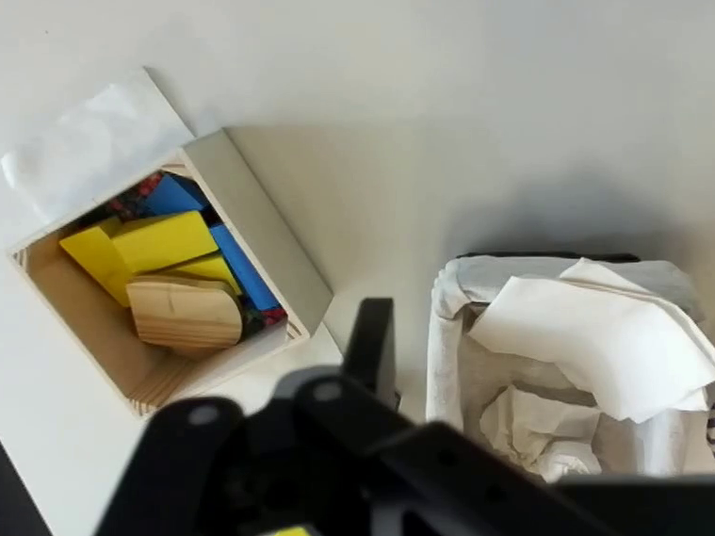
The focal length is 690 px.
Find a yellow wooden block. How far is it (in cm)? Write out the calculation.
Pixel: (162, 240)
Edges: (118, 251), (208, 231)
Size in pixels = √((208 − 118)² + (251 − 231)²) = 92 px
True size ≈ 5.9 cm
Depth = focal length × true size / size in pixels = 690 × 5.9 / 92 = 44.3 cm
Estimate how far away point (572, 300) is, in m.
0.354
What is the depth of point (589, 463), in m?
0.425
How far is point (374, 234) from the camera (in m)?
0.447
